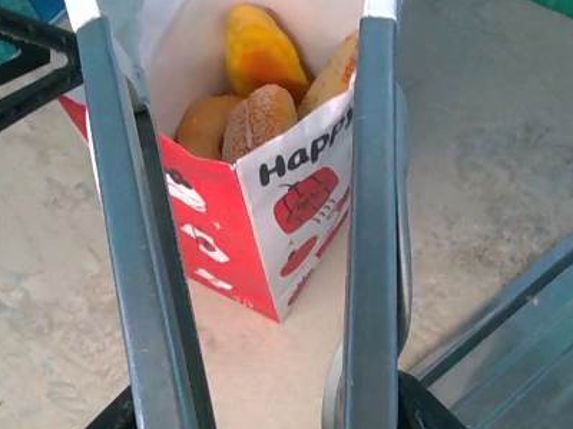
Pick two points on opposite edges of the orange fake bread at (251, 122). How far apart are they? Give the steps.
True size: about 5.9 cm
Endpoints: (224, 138), (292, 98)
Size in the image = sqrt((292 - 224)^2 + (138 - 98)^2) = 79 px
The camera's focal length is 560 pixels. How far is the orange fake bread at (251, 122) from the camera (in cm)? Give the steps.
Distance = focal length * true size / size in the image = 560 * 5.9 / 79 = 41.8 cm
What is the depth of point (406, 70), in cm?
58.3
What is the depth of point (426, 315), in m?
0.472
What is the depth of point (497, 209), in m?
0.505
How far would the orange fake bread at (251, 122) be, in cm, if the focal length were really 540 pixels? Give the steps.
Distance = focal length * true size / size in the image = 540 * 5.9 / 79 = 40.3 cm
